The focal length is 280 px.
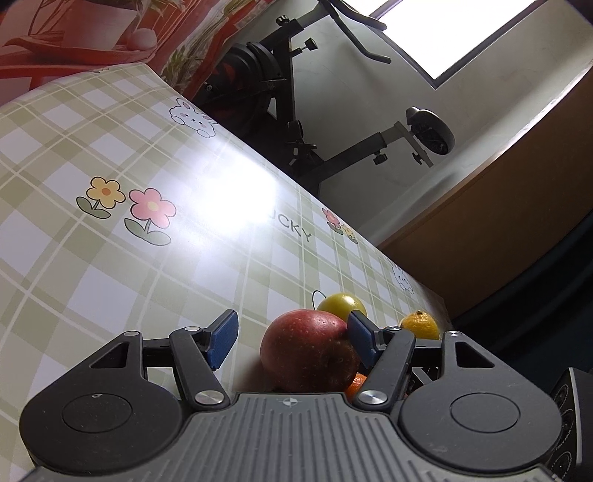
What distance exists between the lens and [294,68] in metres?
1.127

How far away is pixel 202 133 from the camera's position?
31.0cm

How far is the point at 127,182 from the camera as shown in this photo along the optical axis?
184 millimetres

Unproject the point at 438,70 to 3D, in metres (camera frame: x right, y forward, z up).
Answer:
(0.753, 1.038, 0.913)

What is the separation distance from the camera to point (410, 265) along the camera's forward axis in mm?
700

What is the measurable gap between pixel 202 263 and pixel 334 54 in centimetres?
128.0

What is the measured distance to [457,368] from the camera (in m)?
0.063

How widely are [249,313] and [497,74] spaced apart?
4.878 ft

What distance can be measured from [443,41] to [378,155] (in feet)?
2.908

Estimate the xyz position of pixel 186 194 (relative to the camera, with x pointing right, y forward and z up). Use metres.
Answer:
(-0.090, 0.227, 0.049)

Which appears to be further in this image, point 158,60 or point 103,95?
point 158,60

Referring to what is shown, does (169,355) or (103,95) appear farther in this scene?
(103,95)

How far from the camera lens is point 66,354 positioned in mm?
94

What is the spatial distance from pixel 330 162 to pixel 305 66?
57.3 cm

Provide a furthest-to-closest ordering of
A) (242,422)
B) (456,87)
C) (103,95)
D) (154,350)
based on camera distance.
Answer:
(456,87)
(103,95)
(154,350)
(242,422)

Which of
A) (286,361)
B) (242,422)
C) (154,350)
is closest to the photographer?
(242,422)

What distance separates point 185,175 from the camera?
0.240 meters

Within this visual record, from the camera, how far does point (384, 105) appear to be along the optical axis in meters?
1.081

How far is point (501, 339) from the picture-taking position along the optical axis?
1.816 ft

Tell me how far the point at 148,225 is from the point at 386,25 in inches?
33.40

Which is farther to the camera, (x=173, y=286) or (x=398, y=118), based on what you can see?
(x=398, y=118)

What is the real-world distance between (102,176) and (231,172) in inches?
6.15

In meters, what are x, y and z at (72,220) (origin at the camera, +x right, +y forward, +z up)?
(-0.136, 0.133, 0.019)
